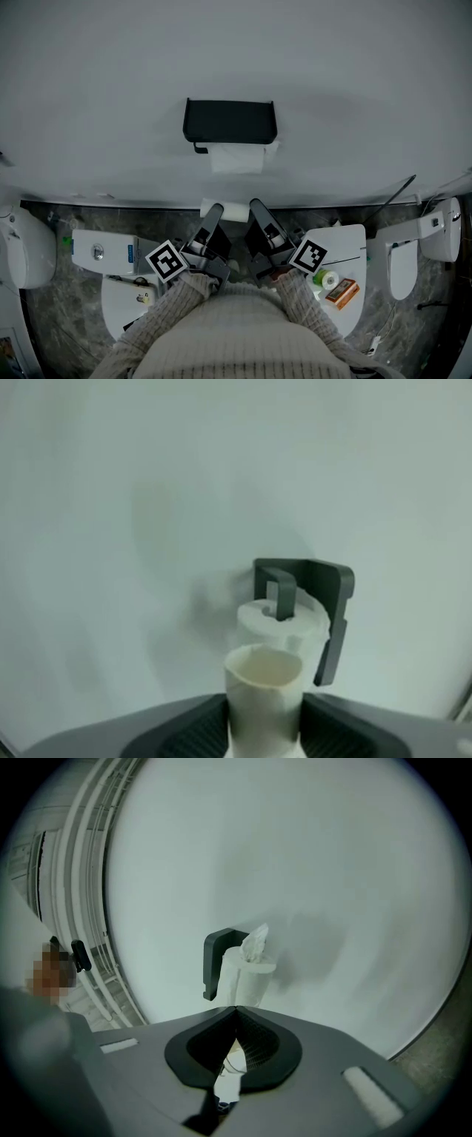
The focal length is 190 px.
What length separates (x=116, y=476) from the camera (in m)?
0.23

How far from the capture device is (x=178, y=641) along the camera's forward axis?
10.27 inches

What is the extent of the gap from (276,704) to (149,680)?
0.903 feet

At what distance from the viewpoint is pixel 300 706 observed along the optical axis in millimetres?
84

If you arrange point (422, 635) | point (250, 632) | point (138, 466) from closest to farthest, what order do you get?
point (250, 632), point (138, 466), point (422, 635)

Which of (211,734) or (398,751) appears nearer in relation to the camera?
(398,751)

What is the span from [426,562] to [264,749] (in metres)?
0.42

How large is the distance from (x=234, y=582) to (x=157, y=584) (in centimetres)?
10.5

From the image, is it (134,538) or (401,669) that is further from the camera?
(401,669)

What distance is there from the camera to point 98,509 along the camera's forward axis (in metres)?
0.24

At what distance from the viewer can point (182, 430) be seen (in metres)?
0.23

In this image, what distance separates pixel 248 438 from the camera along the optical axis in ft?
0.78

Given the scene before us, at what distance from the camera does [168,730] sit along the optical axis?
0.189 feet

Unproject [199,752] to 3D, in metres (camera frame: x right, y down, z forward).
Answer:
(-0.020, 0.086, 0.065)

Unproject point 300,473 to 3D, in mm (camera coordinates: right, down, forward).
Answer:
(84, -133, 244)

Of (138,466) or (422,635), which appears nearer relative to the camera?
(138,466)

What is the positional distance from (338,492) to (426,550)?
224 millimetres

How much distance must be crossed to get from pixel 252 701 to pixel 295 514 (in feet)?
0.76

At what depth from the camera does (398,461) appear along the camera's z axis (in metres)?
0.25

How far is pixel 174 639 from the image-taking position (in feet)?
0.85

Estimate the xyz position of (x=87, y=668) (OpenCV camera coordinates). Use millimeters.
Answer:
(-263, 158, 257)

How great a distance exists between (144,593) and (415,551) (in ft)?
1.50

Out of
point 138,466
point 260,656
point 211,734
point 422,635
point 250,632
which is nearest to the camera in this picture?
point 211,734
